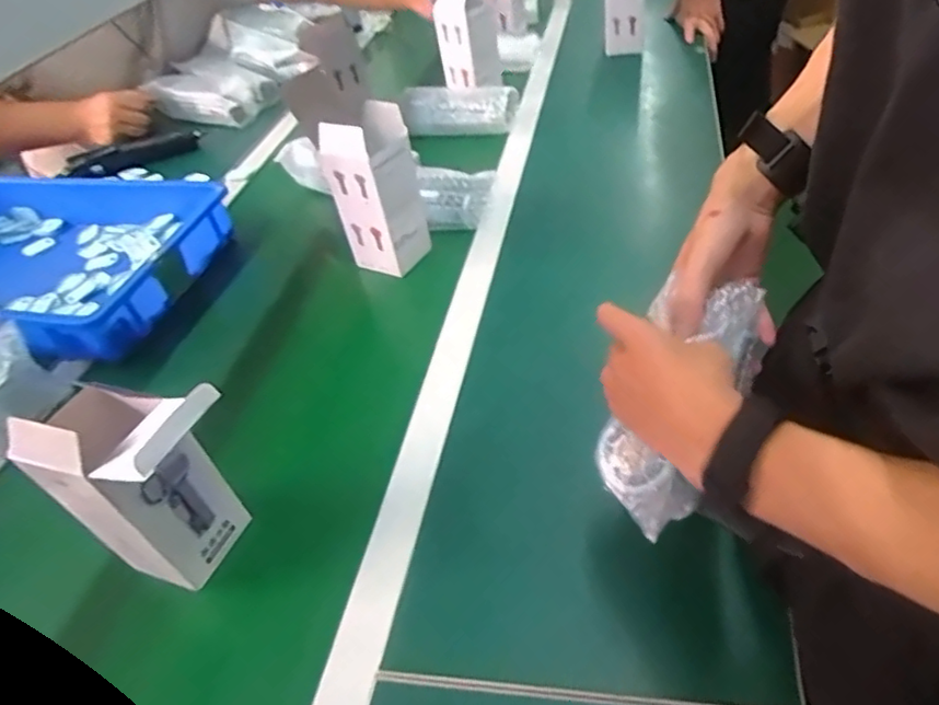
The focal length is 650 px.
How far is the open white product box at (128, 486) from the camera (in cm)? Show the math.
Opposite edges: (7, 421), (250, 519)
True span: about 19.6 cm
Span in the image = sqrt((250 - 7)^2 + (519 - 421)^2) = 262 px
Distance = focal length * true span / span in the image = 650 * 19.6 / 262 = 48.6 cm
